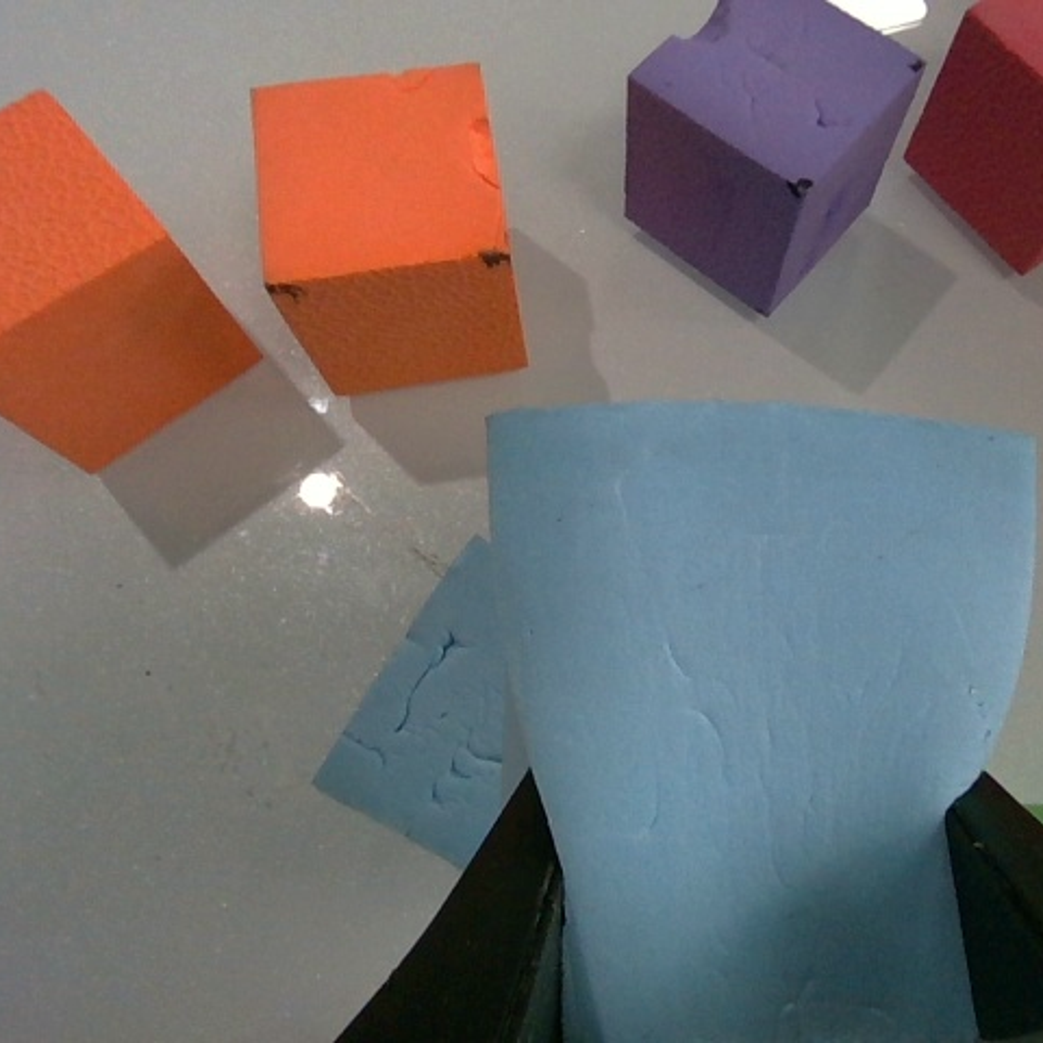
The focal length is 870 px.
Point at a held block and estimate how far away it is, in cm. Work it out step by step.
Location: (763, 696)
Opposite edges: (520, 722), (1002, 722)
Size in pixels = 1002 − 520 = 482 px
Physical size ≈ 4.6 cm
Distance from the camera = focal length × physical size / size in pixels = 870 × 4.6 / 482 = 8.3 cm
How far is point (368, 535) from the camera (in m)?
0.250
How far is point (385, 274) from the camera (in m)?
0.208
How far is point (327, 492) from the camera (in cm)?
25.4
